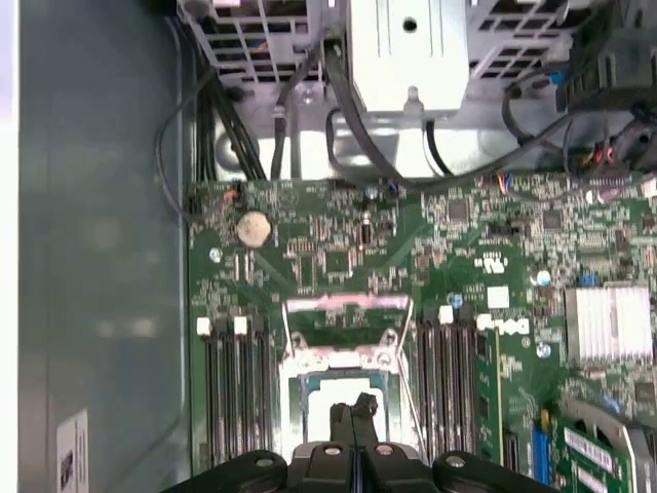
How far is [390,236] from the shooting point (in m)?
0.25

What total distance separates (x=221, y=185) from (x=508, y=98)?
18.0 centimetres

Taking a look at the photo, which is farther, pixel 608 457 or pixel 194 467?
pixel 194 467

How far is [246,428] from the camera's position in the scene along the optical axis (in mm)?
239

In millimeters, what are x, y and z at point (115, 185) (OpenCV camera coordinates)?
(-87, -27, 166)

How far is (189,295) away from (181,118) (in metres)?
0.11

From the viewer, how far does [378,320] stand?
0.806 feet

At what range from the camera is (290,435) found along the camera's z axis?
24.0cm

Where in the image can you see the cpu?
[334,416]

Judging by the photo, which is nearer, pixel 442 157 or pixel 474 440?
pixel 474 440

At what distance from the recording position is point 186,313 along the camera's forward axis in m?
0.24

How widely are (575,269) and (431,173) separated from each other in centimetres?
10.7

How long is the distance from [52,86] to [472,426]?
0.26m

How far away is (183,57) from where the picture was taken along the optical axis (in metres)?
0.24

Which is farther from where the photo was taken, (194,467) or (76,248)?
(194,467)

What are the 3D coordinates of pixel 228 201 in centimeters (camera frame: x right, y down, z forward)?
(-6.0, -3.0, 24.7)

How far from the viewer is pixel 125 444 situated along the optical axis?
0.17 meters

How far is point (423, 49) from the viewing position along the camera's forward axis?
0.17 m
